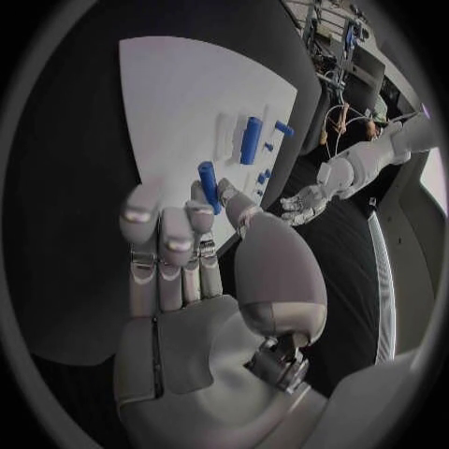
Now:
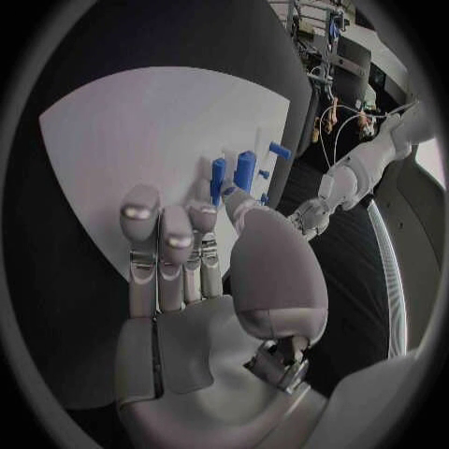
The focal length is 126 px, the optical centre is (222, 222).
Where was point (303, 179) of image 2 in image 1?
[308, 177]
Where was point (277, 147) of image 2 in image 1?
[283, 126]
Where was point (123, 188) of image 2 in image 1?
[161, 113]
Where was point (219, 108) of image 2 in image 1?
[236, 79]
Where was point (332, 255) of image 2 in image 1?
[329, 254]
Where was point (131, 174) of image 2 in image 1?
[169, 105]
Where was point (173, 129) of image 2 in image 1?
[203, 84]
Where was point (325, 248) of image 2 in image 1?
[325, 248]
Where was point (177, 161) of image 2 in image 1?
[202, 108]
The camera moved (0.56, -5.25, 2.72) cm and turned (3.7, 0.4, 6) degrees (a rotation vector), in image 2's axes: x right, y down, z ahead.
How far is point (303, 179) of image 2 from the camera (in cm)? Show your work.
Match in image 1: (308, 177)
Lens distortion: too large to triangulate
Depth ~ 175.1 cm
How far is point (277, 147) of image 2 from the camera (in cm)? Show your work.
Match in image 1: (283, 126)
Lens distortion: too large to triangulate
Depth ~ 21.3 cm
